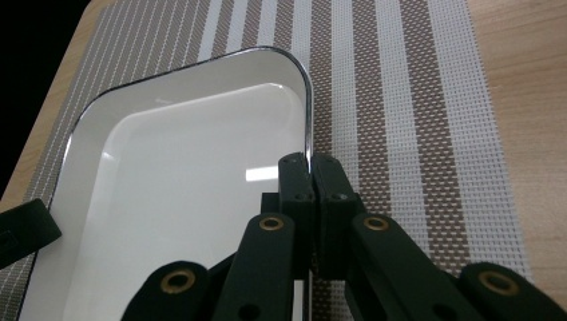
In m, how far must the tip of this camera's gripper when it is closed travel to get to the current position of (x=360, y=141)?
0.029

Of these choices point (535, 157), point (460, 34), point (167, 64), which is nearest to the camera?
point (535, 157)

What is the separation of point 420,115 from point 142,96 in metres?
0.152

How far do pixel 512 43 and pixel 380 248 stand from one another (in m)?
0.105

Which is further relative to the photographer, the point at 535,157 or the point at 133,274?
the point at 133,274

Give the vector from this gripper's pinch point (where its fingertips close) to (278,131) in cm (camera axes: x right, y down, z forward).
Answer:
(-1.1, -1.9, 1.3)

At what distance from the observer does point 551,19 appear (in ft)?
0.351

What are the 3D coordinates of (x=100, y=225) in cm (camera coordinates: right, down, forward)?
(-10.4, 3.7, 16.5)

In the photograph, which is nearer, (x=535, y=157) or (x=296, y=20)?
(x=535, y=157)

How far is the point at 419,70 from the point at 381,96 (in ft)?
0.061

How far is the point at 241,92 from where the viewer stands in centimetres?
15.3

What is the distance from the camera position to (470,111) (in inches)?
4.20

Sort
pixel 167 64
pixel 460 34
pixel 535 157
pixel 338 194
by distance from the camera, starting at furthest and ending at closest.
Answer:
pixel 167 64 > pixel 460 34 > pixel 535 157 > pixel 338 194

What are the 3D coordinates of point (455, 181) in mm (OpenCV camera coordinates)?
(60, 7, 100)

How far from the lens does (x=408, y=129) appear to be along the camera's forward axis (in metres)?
0.114

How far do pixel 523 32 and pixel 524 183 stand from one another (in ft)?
0.197

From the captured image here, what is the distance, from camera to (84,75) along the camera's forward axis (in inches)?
9.93

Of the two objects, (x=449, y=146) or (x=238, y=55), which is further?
(x=238, y=55)

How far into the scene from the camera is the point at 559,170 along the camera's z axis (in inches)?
3.52

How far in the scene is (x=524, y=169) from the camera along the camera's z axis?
0.306 ft

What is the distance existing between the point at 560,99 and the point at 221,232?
0.423ft

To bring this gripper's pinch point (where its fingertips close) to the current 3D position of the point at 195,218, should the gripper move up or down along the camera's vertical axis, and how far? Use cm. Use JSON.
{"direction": "down", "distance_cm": 1.9}

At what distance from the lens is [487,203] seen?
9.4 cm

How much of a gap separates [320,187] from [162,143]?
0.396 feet

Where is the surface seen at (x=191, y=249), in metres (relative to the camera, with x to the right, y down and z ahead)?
(-0.038, 0.038, 0.122)

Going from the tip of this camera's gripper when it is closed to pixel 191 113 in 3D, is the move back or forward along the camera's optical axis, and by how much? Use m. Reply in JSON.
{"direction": "forward", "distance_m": 0.054}

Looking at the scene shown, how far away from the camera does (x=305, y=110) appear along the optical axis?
0.098 metres
